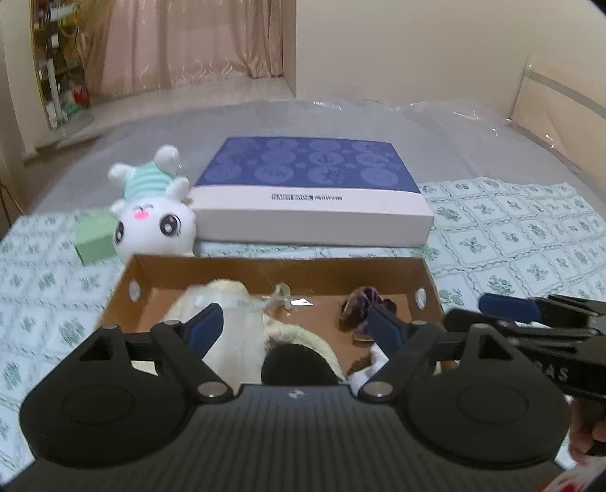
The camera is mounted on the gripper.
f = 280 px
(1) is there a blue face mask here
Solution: no
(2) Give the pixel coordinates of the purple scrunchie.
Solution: column 360, row 307
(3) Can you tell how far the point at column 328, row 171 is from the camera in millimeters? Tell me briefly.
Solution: 448 mm from the camera.
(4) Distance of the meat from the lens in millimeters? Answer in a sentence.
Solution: I don't see the meat anywhere in the frame.
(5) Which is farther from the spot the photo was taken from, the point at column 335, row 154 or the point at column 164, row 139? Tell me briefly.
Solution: Probably the point at column 164, row 139.
